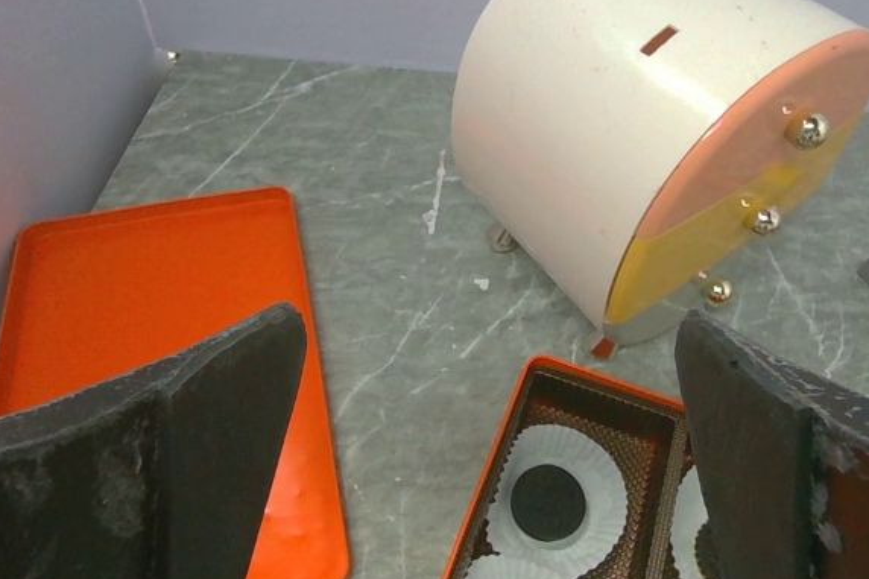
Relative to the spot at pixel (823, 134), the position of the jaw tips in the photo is lower.
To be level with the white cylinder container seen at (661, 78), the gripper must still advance 19.4 cm.
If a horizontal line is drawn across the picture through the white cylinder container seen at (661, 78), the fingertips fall below it.
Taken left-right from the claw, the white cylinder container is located 7.9 cm to the right.
